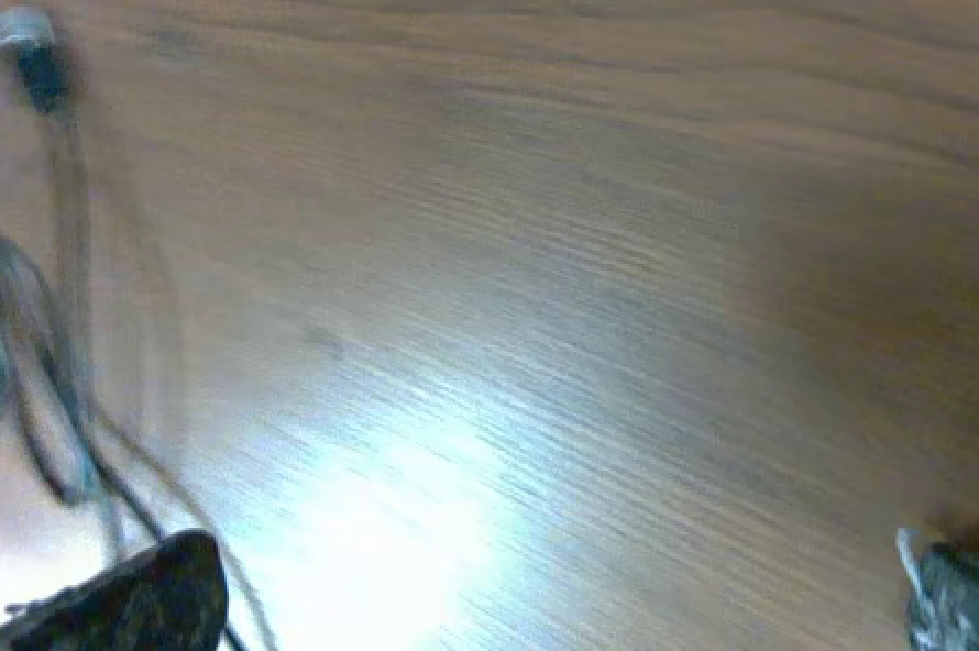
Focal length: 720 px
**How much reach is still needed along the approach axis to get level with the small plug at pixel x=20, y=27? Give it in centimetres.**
Roughly 17.5 centimetres.

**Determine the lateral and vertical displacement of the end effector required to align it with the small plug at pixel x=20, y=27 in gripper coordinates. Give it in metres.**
Shift 0.181 metres to the left and 0.060 metres up.

